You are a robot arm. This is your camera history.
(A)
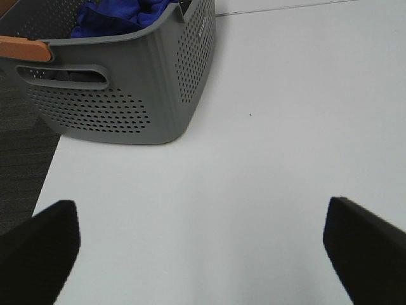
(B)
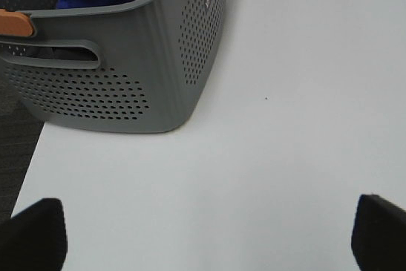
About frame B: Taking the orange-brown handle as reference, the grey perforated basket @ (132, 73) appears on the right side in the photo.
